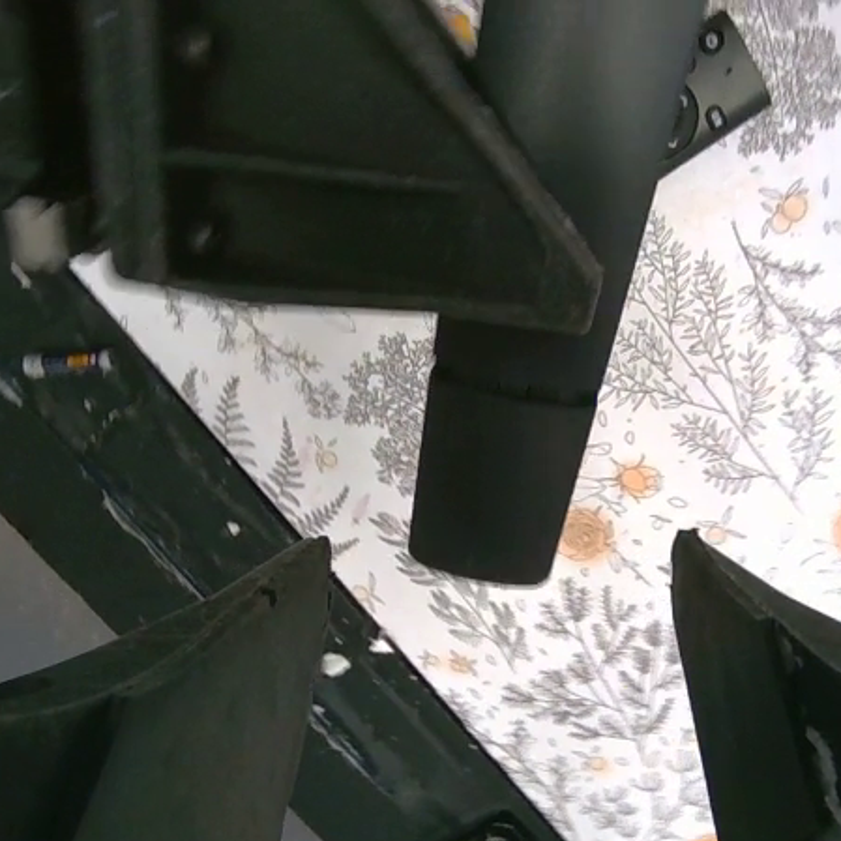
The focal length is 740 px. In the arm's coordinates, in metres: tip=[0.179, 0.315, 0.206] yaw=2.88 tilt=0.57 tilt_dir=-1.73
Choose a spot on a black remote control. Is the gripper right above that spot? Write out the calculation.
Black remote control: at (725, 92)
Where the gripper would land: (510, 503)
Gap right in the picture ≈ 0.071 m
Gap up in the picture ≈ 0.110 m
Picture right, in the arm's axes = (cos(yaw), sin(yaw)) = (cos(2.88), sin(2.88)) = (-0.966, 0.259)
Picture up, in the arm's axes = (-sin(yaw), cos(yaw)) = (-0.259, -0.966)
Move = gap right × picture right + gap up × picture up = 0.071 × (-0.966, 0.259) + 0.110 × (-0.259, -0.966) = (-0.097, -0.088) m
New position = tip + move = (0.179, 0.315) + (-0.097, -0.088) = (0.082, 0.227) m
Length of the move = √((-0.097)² + (-0.088)²) = 0.131 m
Lined up (within 0.02 m)? 0.131 ≥ 0.02, so no
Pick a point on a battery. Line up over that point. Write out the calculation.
Battery: at (40, 364)
Where the gripper would land: (510, 503)
Gap right in the picture ≈ -0.230 m
Gap up in the picture ≈ 0.003 m
Picture right, in the arm's axes = (cos(yaw), sin(yaw)) = (cos(2.88), sin(2.88)) = (-0.966, 0.259)
Picture up, in the arm's axes = (-sin(yaw), cos(yaw)) = (-0.259, -0.966)
Move = gap right × picture right + gap up × picture up = -0.230 × (-0.966, 0.259) + 0.003 × (-0.259, -0.966) = (0.221, -0.062) m
New position = tip + move = (0.179, 0.315) + (0.221, -0.062) = (0.400, 0.253) m
Length of the move = √(0.221² + (-0.062)²) = 0.230 m
Lined up before the move (within 0.02 m)? 0.230 ≥ 0.02, so no
